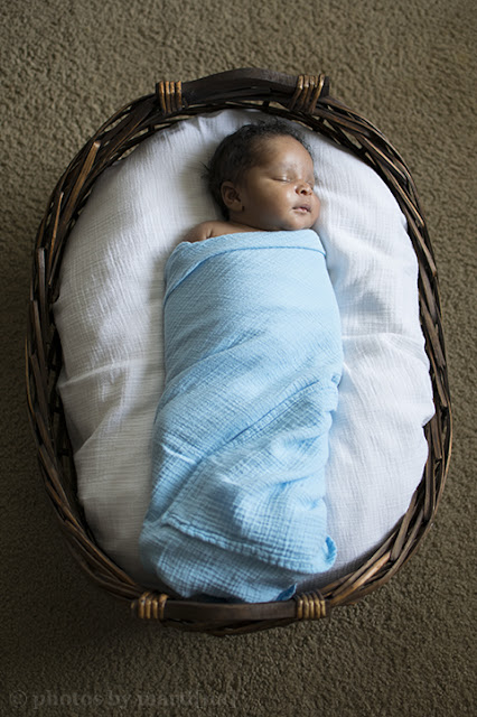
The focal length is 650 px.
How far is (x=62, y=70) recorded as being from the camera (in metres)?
1.41

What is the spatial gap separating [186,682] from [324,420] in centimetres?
55

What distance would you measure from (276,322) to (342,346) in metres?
0.13

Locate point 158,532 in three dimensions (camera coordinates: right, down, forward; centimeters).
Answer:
(-10, 22, 83)

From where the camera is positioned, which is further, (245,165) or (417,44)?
(417,44)

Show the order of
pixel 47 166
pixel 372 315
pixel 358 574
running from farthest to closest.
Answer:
1. pixel 47 166
2. pixel 372 315
3. pixel 358 574

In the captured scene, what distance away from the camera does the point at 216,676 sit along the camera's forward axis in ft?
3.64

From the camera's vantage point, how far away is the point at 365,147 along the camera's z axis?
1.11 metres

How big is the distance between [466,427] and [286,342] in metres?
0.52

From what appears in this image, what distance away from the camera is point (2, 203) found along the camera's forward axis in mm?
1315

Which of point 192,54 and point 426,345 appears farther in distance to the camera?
point 192,54

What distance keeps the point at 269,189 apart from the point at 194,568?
586 mm

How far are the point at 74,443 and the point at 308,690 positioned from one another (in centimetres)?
58

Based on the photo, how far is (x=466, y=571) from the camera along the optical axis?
118 centimetres

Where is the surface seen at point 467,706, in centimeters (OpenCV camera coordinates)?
(39, 60, 111)

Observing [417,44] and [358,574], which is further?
[417,44]

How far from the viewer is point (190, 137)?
3.68 feet

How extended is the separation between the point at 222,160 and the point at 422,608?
33.8 inches

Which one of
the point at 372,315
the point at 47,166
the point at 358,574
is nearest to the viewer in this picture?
the point at 358,574

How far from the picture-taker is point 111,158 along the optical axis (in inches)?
43.3

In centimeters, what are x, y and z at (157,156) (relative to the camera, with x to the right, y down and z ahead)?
(-14, -34, 110)

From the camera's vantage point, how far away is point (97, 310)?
3.29ft

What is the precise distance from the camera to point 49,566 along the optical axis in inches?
44.9
